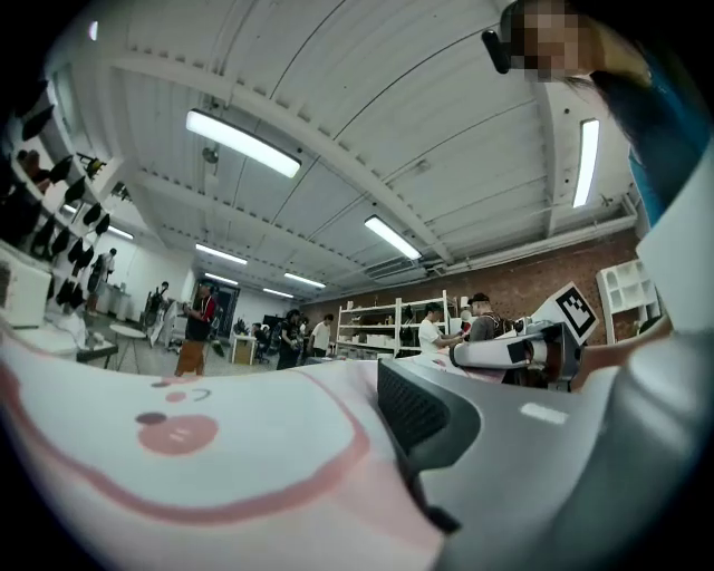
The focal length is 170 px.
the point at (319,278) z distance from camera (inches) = 193.1
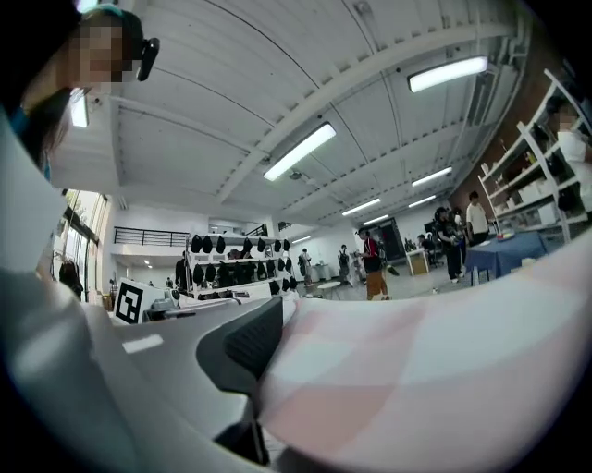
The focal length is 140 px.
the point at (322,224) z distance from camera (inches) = 194.3
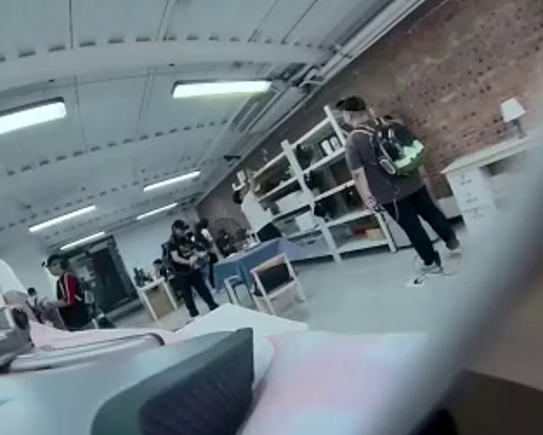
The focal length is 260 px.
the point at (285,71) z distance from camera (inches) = 135.6
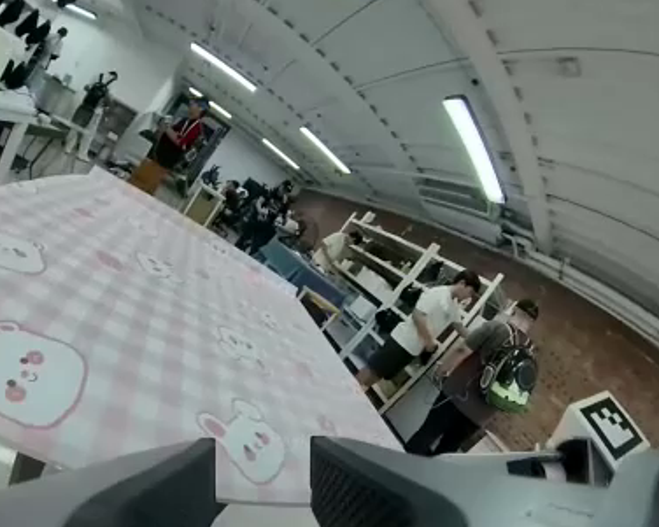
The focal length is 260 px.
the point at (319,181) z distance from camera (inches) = 225.6
